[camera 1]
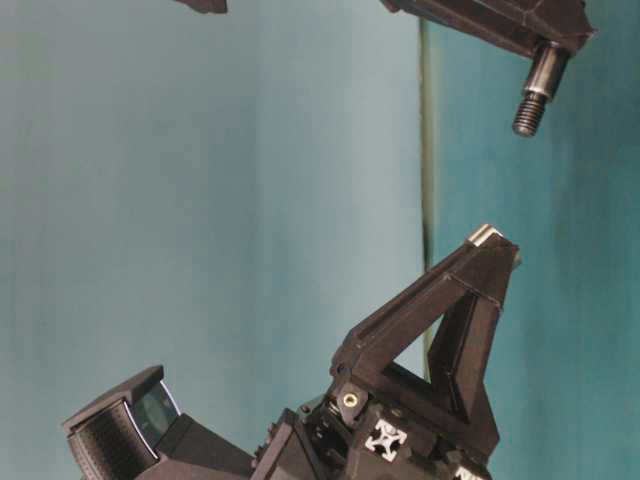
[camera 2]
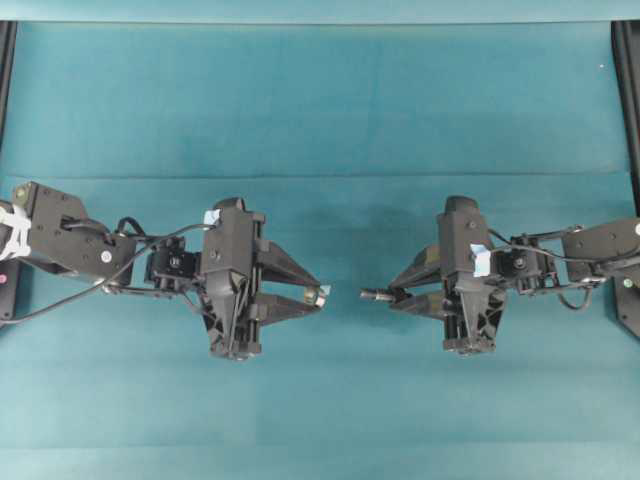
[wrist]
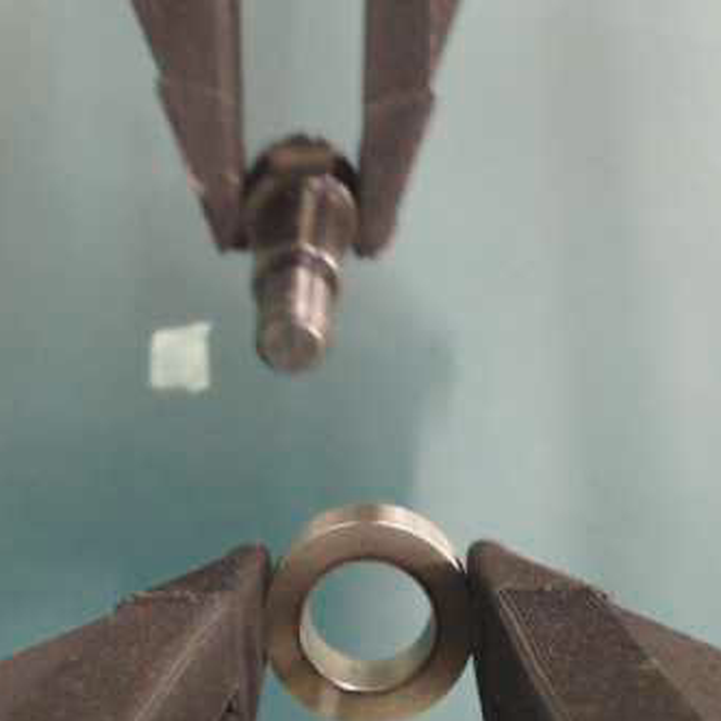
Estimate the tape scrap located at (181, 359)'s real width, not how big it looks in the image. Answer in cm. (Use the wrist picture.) 1.2 centimetres
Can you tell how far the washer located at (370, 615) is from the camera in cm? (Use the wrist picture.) 26.2 centimetres
